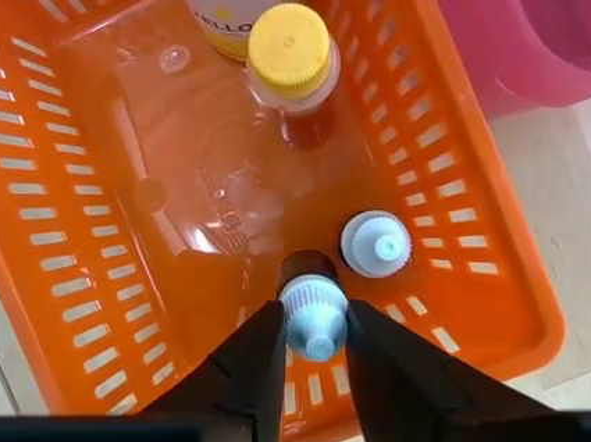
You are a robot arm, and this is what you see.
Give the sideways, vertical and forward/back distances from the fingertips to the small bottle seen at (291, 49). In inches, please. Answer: 0.3 inches to the left, 2.4 inches up and 0.1 inches back in the gripper frame.
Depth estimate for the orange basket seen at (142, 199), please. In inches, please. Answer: Estimated at 6.2 inches.
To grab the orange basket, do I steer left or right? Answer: Should be left.
